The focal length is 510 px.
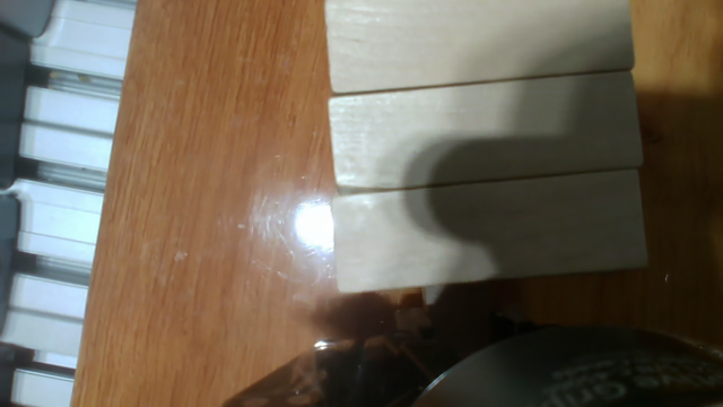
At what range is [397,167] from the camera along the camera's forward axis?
0.411 feet

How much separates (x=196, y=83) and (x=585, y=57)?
0.183 m

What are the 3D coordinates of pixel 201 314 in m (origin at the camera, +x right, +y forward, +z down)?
(-0.079, 0.242, 0.051)

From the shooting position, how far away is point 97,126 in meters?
0.247

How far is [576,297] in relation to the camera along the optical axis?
23.9 centimetres

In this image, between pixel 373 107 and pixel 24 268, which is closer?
pixel 373 107

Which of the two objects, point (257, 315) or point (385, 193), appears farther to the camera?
point (257, 315)

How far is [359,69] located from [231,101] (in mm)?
136

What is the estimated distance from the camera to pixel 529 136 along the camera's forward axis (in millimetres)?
124

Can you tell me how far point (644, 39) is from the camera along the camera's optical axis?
0.796ft

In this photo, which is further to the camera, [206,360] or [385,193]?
[206,360]

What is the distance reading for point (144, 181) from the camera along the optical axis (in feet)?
0.802

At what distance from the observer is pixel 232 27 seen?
246 millimetres

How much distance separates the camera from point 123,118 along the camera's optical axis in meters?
0.246

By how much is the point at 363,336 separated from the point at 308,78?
0.409 feet

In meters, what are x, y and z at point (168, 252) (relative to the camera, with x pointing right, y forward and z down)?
(-0.095, 0.243, 0.022)

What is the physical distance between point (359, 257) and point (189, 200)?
14.6cm

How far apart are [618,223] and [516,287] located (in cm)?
12.3

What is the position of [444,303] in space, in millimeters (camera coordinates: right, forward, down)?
(37, 248, 47)

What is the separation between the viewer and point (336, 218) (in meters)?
0.125

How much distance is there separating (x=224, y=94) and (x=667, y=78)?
0.687ft
